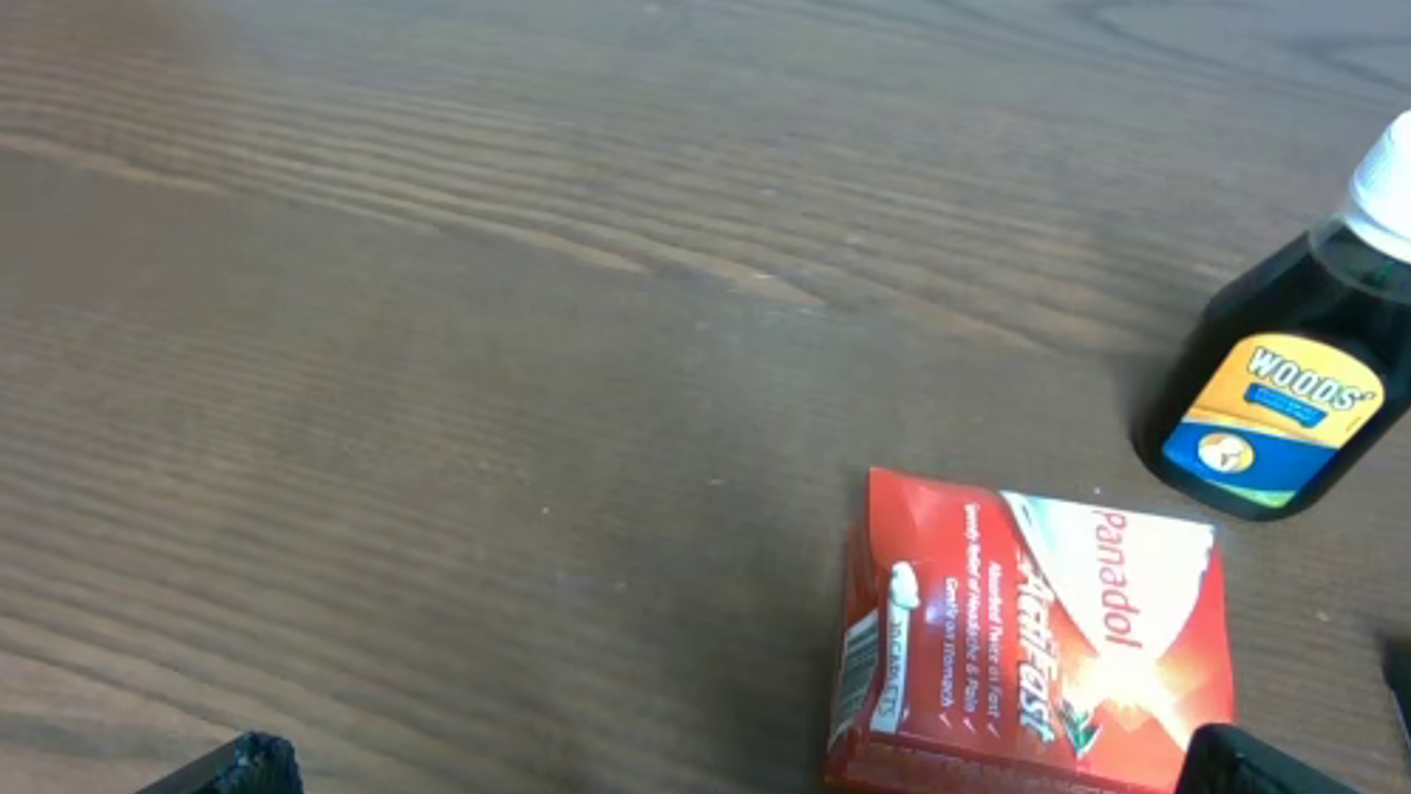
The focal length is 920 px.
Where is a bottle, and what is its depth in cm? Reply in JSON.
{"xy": [1299, 375], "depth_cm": 22.1}
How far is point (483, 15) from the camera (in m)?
0.416
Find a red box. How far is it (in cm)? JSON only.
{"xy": [1035, 667], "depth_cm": 19.4}
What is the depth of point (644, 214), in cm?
33.4
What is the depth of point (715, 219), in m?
0.335
